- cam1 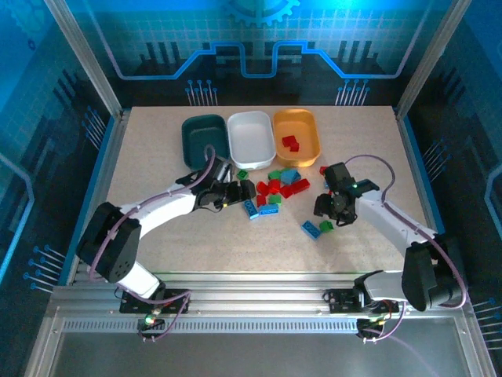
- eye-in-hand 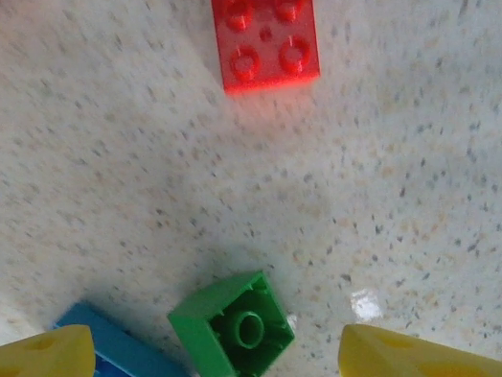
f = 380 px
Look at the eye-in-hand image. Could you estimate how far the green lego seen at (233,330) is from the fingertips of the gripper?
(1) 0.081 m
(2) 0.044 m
2
